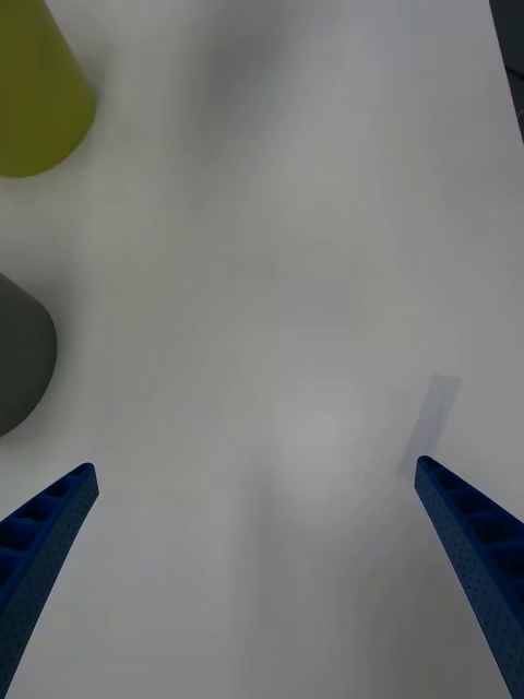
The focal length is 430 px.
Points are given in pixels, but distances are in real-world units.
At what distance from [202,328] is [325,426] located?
0.464 ft

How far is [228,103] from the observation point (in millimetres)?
466

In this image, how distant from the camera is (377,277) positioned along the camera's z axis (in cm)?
37.2

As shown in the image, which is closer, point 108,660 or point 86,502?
point 86,502

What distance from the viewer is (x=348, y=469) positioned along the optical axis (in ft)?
1.076

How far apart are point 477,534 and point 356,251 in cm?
30.4

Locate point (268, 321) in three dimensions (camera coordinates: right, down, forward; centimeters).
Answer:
(0.7, -2.7, 38.0)

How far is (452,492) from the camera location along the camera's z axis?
0.134m

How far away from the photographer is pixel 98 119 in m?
0.499

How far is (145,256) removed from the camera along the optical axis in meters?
0.429

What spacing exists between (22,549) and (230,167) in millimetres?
405

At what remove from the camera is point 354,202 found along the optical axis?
0.400 m

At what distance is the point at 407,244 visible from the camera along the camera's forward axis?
0.377 meters

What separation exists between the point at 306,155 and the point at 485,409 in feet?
0.947

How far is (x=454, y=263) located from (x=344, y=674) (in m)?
0.319

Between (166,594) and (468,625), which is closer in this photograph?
(468,625)

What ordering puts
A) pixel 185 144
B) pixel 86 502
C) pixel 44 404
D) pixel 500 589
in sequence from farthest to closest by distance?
1. pixel 185 144
2. pixel 44 404
3. pixel 86 502
4. pixel 500 589

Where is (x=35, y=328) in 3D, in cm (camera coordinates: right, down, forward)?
(-20.1, -2.1, 38.2)

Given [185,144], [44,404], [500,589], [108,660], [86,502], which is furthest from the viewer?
[185,144]

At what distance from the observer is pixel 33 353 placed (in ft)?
1.229

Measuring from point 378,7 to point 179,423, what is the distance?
0.489 m

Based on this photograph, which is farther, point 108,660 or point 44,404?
point 44,404

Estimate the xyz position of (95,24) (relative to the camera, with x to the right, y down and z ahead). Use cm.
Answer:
(-21.0, -41.8, 54.3)
